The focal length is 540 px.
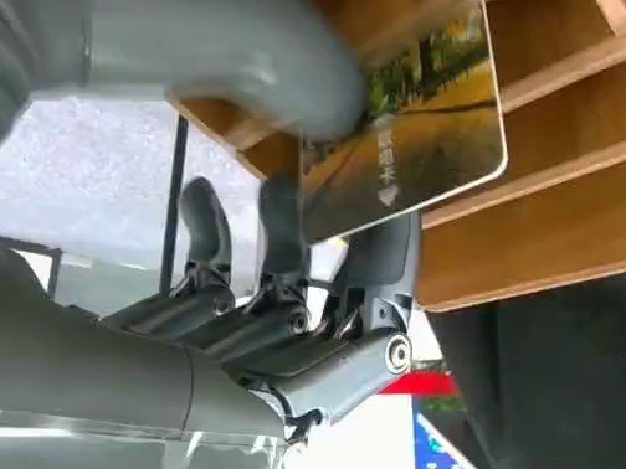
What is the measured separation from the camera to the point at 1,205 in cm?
234.4

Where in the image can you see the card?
(406, 138)

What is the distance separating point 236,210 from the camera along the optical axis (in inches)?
91.77

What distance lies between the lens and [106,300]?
121.88 inches

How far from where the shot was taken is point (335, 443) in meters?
3.513

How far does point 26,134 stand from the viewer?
1.800m

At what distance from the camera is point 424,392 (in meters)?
1.160
